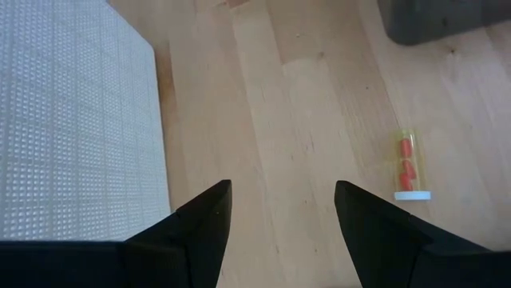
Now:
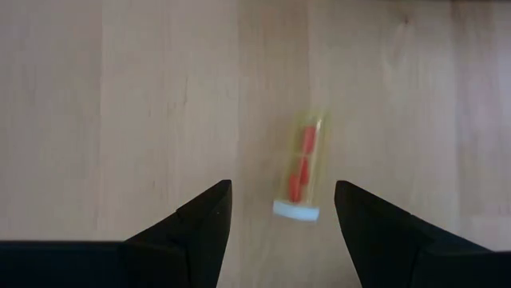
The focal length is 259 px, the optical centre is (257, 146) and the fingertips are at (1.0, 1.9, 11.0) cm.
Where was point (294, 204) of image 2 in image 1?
[409, 191]
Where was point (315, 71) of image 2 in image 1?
[396, 102]
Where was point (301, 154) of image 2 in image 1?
[403, 159]
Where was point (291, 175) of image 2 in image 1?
[400, 174]
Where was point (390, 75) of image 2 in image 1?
[454, 92]
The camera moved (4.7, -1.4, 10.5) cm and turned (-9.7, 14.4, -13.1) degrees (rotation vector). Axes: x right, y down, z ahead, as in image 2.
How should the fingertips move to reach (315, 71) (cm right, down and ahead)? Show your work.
Match in image 1: (396, 102)
Lens distortion: small, but there's too little parallax to triangulate reliably
Depth ≈ 18.5 cm
Right of the camera = (x − centre x) × depth / focal length = (315 − 257) × 18.5 / 259 = 4.1 cm
Down from the camera = (y − centre y) × depth / focal length = (71 − 146) × 18.5 / 259 = -5.4 cm
From the fingertips = (right, down, depth) − fingertips = (4.1, -5.4, 18.5) − (1.0, 1.9, 11.0) = (3.1, -7.3, 7.5) cm
Would closing now pinch that exact spot? no
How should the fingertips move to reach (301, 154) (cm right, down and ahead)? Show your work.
Match in image 1: (403, 159)
Lens distortion: small, but there's too little parallax to triangulate reliably
Depth ≈ 18.2 cm
Right of the camera = (x − centre x) × depth / focal length = (301 − 257) × 18.2 / 259 = 3.1 cm
Down from the camera = (y − centre y) × depth / focal length = (154 − 146) × 18.2 / 259 = 0.6 cm
From the fingertips = (right, down, depth) − fingertips = (3.1, 0.6, 18.2) − (1.0, 1.9, 11.0) = (2.1, -1.3, 7.2) cm
Would closing now pinch that exact spot? no
